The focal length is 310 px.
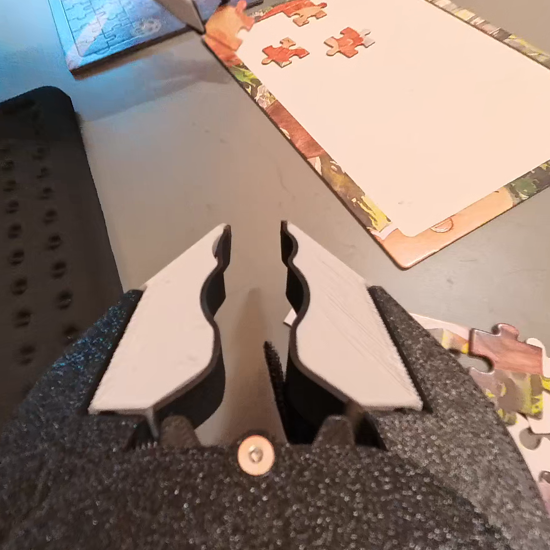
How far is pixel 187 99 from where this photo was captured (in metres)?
0.261

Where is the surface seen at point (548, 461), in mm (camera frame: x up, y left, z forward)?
(-80, -118, 147)

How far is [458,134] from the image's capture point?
0.224 m

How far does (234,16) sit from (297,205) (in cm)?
17.8

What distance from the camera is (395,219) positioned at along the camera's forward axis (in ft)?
0.658

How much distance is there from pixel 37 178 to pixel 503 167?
32.1cm

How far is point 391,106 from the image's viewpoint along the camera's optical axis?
0.786 feet

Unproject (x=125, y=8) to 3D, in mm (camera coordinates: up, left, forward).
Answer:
(300, 169, 321)

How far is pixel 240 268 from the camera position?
0.637ft

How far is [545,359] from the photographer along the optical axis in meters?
0.164

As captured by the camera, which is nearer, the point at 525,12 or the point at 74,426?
the point at 74,426

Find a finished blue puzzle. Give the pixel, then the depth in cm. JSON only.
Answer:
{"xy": [115, 7], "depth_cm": 32.4}

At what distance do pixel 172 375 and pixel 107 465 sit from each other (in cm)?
2.0

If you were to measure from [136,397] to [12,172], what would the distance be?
24.3 centimetres

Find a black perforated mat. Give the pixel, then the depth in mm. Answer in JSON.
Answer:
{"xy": [14, 248], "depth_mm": 187}

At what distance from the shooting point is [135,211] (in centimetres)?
21.7

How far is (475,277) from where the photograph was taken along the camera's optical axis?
7.18 inches
